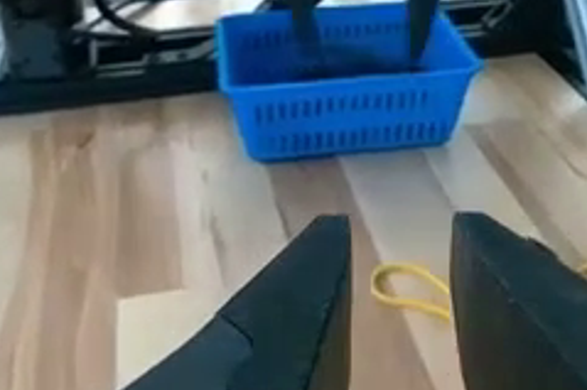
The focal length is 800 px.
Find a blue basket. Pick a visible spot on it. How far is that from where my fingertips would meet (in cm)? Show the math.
Where the fingertips would meet: at (410, 254), depth ≈ 11.0 cm
Blue basket: at (349, 87), depth ≈ 45.8 cm
Ahead = object depth - fingertip depth = 45.8 - 11.0 = 34.8 cm
Right of the fingertips ≈ -0.2 cm
Down from the fingertips ≈ -3.5 cm
Distance = sqrt(ahead^2 + right^2 + down^2) = sqrt(34.8^2 + (-0.2)^2 + (-3.5)^2) = 35.0 cm
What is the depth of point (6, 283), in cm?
39.5
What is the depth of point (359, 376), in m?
0.340
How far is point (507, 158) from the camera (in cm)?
48.5
